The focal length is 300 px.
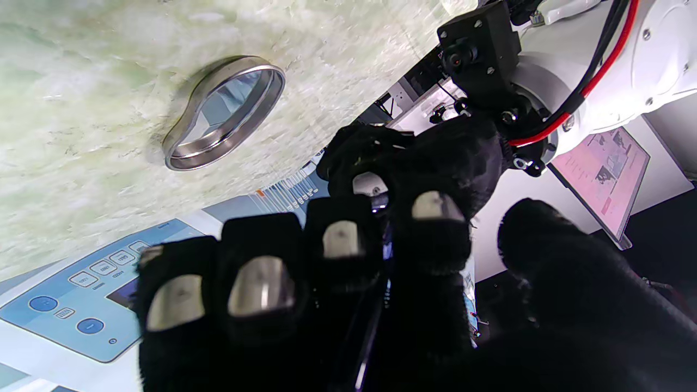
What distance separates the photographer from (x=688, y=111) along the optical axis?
2.38 meters

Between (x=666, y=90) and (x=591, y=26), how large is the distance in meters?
0.07

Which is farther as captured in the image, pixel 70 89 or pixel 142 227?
pixel 142 227

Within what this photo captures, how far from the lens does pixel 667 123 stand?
8.172 feet

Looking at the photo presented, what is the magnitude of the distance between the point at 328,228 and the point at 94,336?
0.56 metres

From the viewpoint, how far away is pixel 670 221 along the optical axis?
283.0cm

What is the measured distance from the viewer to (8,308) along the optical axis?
40.2 centimetres

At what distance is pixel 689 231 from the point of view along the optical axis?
2690mm

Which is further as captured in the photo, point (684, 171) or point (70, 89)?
point (684, 171)

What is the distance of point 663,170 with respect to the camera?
2.75m

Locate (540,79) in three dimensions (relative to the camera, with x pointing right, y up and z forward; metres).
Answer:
(0.121, 0.073, 0.184)

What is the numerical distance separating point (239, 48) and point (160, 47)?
0.08 meters

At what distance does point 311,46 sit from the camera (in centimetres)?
38.4

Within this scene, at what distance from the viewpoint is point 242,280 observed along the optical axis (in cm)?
7.9

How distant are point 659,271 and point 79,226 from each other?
417.0cm

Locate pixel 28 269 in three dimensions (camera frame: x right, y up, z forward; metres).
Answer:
(-0.442, -0.101, 0.404)

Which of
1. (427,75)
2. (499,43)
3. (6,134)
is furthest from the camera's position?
(427,75)

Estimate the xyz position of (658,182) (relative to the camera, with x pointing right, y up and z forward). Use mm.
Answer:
(3020, 143, 2831)

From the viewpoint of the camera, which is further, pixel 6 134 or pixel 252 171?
pixel 252 171

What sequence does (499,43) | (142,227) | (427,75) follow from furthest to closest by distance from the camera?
(427,75) > (142,227) > (499,43)

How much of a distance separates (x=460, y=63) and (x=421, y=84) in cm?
202.0

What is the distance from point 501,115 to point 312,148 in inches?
29.60

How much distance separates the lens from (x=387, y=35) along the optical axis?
20.31 inches
